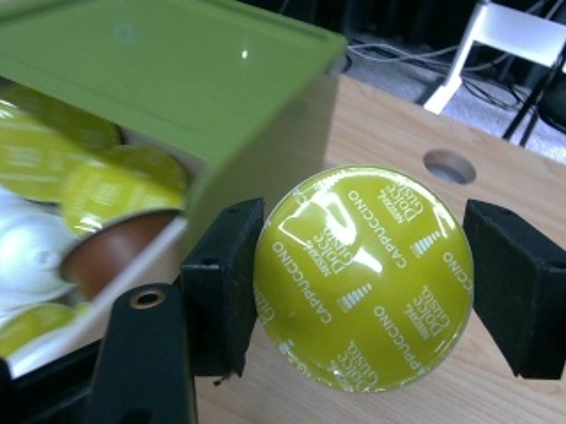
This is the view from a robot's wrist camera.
Prompt: Scanning the photo from the right edge inward, does the yellow-green foil lid seen at (365,272) show up earlier than the green lid seen at (186,68)?
Response: yes

Prompt: Which side edge of the image is the yellow-green foil lid seen at (365,272) not nearer to than the green lid seen at (186,68), right or left?
Response: left

Prompt: Would a camera move just long enough to touch the yellow-green foil lid seen at (365,272) be too short to touch the green lid seen at (186,68)?
Response: yes

Prompt: Measuring distance in pixels from the image's bottom edge, which of the green lid seen at (186,68) or the yellow-green foil lid seen at (365,272) is closer?
Response: the yellow-green foil lid

Prompt: If the screen darkens row by row starting at the bottom, which of the green lid seen at (186,68) or the yellow-green foil lid seen at (365,272) goes dark first?
Response: the yellow-green foil lid

